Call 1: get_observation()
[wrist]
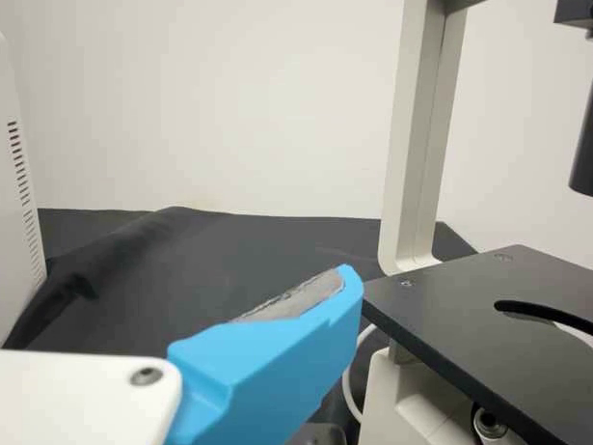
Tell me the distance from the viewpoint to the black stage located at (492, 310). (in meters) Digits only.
0.263
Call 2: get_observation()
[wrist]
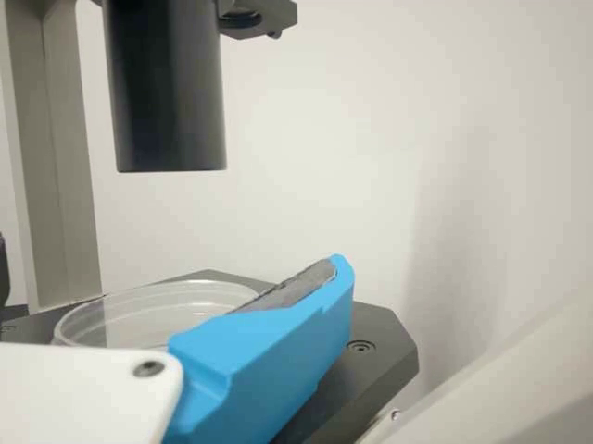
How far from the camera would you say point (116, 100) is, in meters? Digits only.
0.148
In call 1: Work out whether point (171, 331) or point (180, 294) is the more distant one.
point (180, 294)
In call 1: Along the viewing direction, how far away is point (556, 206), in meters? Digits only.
1.030
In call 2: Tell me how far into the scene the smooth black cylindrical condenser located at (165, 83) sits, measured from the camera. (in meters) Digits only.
0.144
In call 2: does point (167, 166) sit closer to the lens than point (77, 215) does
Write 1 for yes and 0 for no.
1
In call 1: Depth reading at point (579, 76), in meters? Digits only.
0.927
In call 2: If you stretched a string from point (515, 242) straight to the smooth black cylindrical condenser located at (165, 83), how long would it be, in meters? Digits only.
0.397
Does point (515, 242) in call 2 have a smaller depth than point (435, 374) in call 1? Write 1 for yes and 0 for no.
0
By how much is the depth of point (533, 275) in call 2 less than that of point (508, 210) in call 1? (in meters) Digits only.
0.629
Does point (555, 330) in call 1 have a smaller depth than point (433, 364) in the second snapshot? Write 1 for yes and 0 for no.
1
